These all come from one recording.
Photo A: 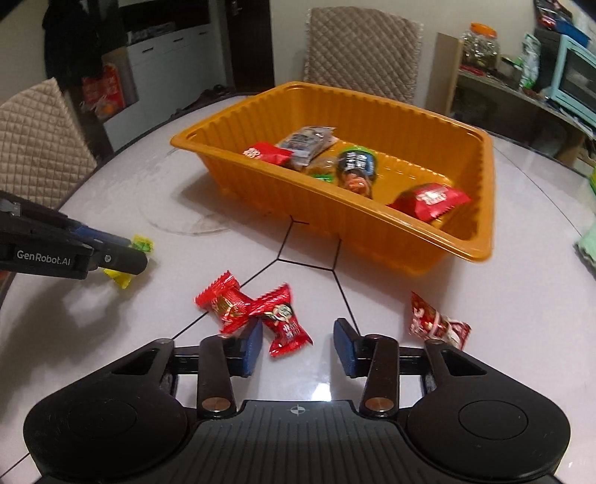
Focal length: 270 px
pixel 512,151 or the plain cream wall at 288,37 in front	Pixel 512,151.
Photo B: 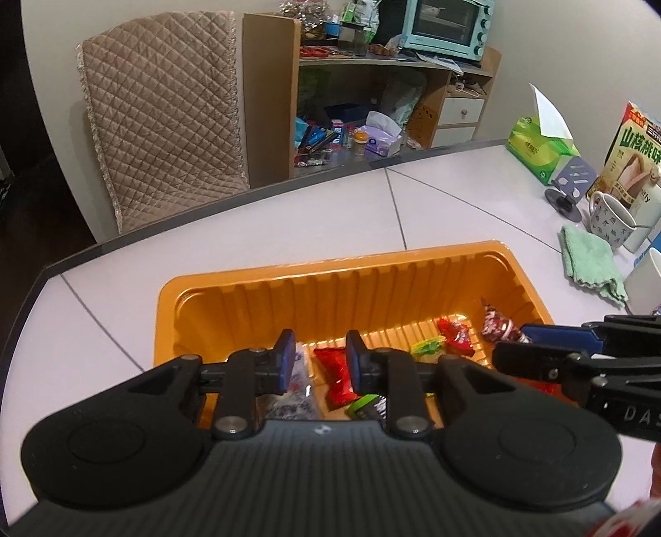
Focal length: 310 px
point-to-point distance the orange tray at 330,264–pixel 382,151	0.913 m.
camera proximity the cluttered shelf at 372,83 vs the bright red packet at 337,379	The bright red packet.
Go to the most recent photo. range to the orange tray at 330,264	0.206 m.
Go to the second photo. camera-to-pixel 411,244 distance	0.324 m.
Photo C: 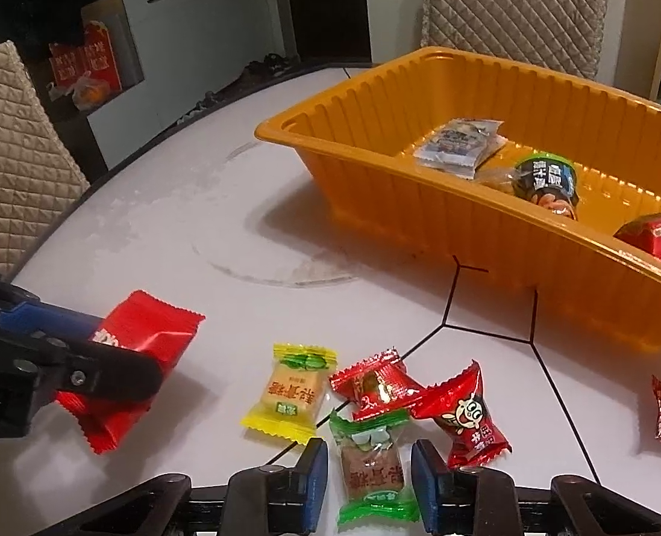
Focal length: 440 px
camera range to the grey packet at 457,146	0.295 m.
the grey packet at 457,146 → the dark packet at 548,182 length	0.066 m.
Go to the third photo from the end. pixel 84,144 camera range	0.653 m.
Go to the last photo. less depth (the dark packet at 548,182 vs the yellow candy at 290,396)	The yellow candy.
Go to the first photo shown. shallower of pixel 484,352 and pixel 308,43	Pixel 484,352.
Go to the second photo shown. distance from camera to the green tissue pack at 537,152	0.459 m.
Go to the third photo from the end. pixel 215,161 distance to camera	0.230 m.
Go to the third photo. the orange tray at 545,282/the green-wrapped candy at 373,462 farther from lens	The orange tray.
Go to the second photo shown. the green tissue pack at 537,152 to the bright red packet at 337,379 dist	0.557 m.
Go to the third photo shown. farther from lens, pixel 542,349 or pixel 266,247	Pixel 266,247.
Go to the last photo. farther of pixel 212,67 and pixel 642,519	Pixel 212,67.
